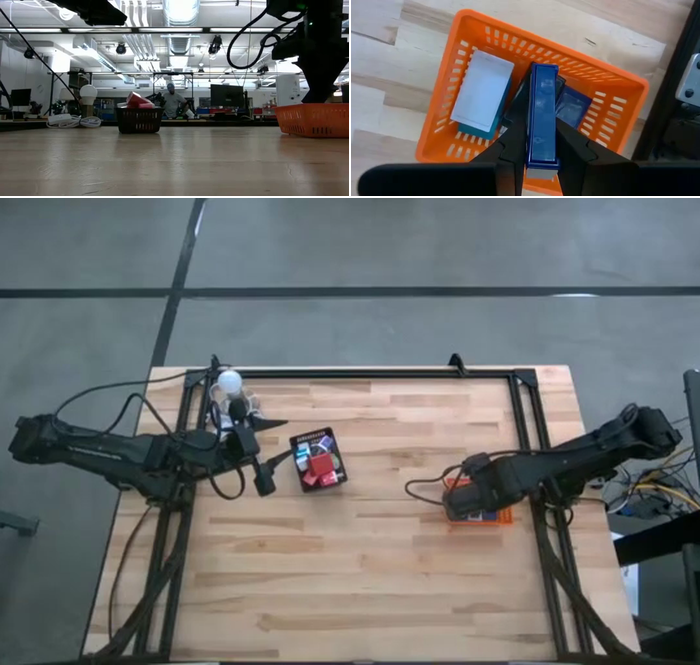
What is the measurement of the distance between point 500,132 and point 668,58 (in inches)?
8.19

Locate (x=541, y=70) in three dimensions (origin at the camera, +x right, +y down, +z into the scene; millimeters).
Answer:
(10, -16, 104)

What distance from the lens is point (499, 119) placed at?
0.525 ft

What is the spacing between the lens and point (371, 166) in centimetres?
18.3

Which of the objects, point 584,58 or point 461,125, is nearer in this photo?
point 584,58

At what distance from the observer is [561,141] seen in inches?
3.22

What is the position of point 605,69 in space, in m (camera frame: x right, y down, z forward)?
(0.061, -0.022, 0.135)

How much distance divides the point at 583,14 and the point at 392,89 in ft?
0.674

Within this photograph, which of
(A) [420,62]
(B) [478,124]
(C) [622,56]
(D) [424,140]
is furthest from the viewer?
(C) [622,56]

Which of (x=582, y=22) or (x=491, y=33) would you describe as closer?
(x=491, y=33)

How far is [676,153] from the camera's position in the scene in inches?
7.50

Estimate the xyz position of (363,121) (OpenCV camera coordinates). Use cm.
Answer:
(-15.9, 2.3, 17.3)

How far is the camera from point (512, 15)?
174mm

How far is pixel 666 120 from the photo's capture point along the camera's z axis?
0.188 meters

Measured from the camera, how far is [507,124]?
0.519 ft

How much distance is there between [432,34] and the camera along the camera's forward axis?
0.167 m

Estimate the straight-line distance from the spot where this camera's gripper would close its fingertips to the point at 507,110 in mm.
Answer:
55

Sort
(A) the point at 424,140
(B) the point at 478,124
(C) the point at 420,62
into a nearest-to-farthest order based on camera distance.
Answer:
1. (A) the point at 424,140
2. (B) the point at 478,124
3. (C) the point at 420,62

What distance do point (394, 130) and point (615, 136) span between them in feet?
0.697

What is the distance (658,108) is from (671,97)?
17mm

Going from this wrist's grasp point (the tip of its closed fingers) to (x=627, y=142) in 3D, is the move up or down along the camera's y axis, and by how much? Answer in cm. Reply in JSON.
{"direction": "down", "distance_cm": 3.6}

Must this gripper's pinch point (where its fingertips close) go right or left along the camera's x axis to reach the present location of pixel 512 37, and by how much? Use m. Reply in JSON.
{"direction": "left", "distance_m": 0.019}

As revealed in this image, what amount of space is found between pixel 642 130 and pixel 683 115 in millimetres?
50

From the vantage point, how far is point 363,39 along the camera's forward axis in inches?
6.33

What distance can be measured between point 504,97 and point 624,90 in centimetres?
10.6

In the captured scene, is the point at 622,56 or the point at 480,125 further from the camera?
the point at 622,56

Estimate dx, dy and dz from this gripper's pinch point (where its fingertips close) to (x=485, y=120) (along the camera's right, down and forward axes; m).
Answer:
(-0.044, 0.001, 0.042)
